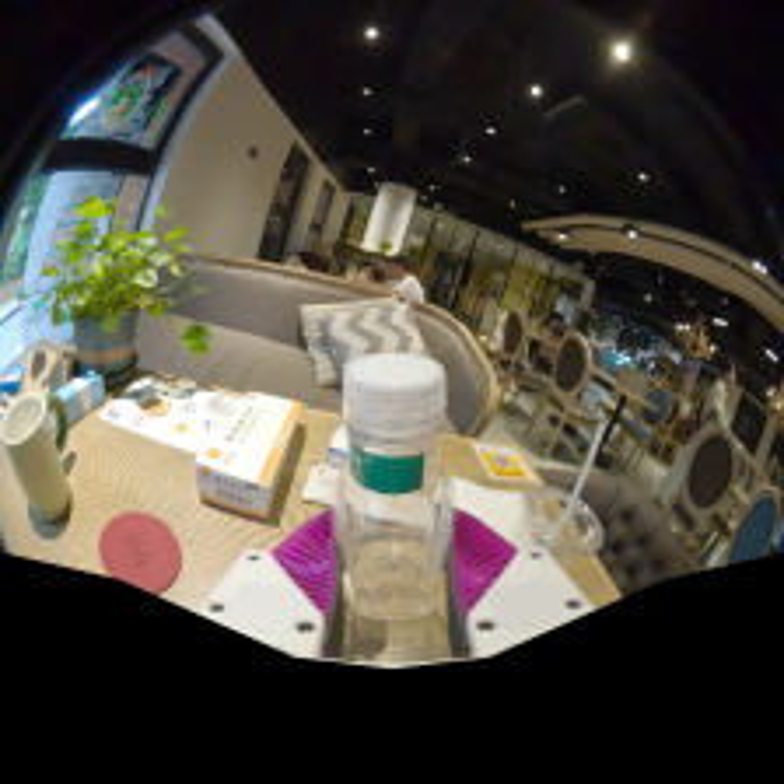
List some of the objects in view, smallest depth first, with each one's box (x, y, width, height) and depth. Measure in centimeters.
clear plastic cup: [522, 486, 84, 70]; 22.7 cm
white orange box: [196, 392, 108, 130]; 24.1 cm
yellow square card: [472, 444, 64, 36]; 49.1 cm
zigzag patterned pillow: [318, 304, 112, 74]; 115.0 cm
zigzag patterned pillow: [301, 298, 98, 90]; 119.6 cm
grey sofa: [136, 256, 361, 178]; 123.6 cm
round back chair: [550, 332, 42, 74]; 199.4 cm
round back chair: [500, 308, 28, 52]; 262.5 cm
round back chair: [476, 298, 24, 42]; 358.8 cm

